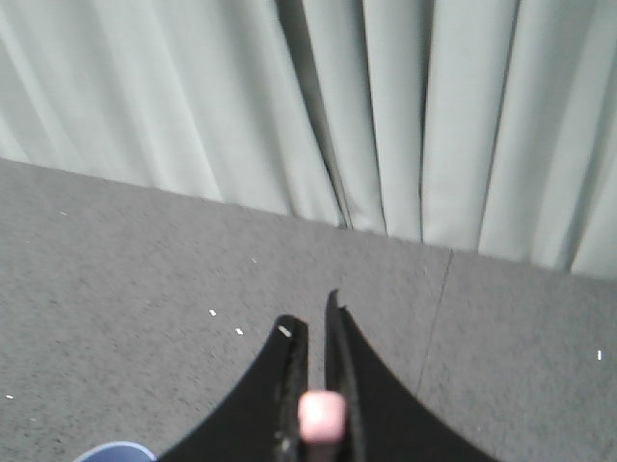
How much is the distance from point (x=442, y=157) to point (x=227, y=65) in cm? Answer: Point (x=442, y=157) and point (x=227, y=65) sit about 27.9 cm from each other.
Identify the one closer to the camera: point (x=39, y=93) or point (x=229, y=448). Answer: Measured from the camera, the closer of point (x=39, y=93) and point (x=229, y=448) is point (x=229, y=448).
Can you tell how far point (x=442, y=157) is from the camera in cm? Answer: The depth at point (x=442, y=157) is 54.9 cm.
If I'm looking through this camera, how far away is point (x=145, y=104) in cm? Answer: The depth at point (x=145, y=104) is 68.1 cm.
Guess how far point (x=227, y=65) is from the lens. [cm] Answer: Relative to the camera, point (x=227, y=65) sits at a depth of 57.7 cm.
